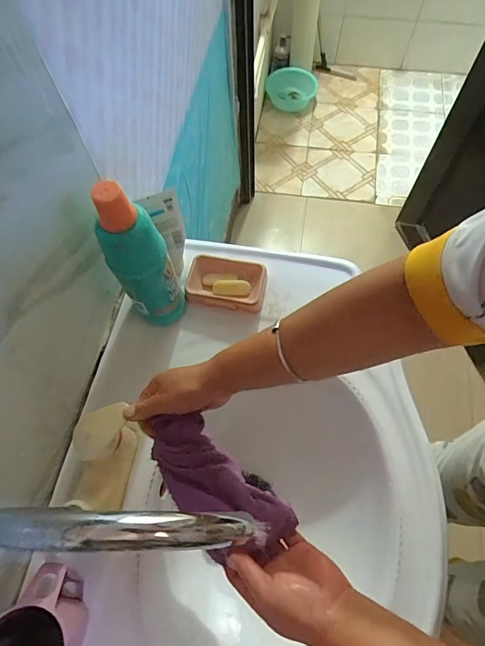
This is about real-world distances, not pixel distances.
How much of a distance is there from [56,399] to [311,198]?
1365mm

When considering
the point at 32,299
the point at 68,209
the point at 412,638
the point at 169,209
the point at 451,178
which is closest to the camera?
the point at 412,638

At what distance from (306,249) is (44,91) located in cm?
131.6

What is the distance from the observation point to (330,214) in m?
1.566

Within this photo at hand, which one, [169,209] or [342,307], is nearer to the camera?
[342,307]

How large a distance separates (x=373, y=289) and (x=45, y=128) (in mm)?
347

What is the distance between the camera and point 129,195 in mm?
611

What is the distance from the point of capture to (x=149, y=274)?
480 mm

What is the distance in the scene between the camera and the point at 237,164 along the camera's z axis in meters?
1.355

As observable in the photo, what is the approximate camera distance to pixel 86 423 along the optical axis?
44.8cm

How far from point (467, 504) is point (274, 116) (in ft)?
5.733

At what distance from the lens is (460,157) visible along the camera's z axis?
1126 millimetres

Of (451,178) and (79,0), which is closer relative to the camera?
(79,0)

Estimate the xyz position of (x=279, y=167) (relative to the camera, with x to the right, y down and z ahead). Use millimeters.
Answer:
(159, -666, 1676)

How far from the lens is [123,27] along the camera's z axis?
1.649 ft

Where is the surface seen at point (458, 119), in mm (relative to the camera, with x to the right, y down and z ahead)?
(573, -540, 1043)

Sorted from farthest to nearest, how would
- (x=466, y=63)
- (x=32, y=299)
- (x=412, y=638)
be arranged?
(x=466, y=63)
(x=32, y=299)
(x=412, y=638)

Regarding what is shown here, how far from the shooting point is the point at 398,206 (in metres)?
1.514

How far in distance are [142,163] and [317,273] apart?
33.2 centimetres

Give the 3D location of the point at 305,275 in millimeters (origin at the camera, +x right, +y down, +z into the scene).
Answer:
(102, -76, 630)

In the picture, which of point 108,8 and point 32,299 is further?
point 108,8

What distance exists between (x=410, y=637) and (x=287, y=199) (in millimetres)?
1508

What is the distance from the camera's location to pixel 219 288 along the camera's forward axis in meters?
0.609
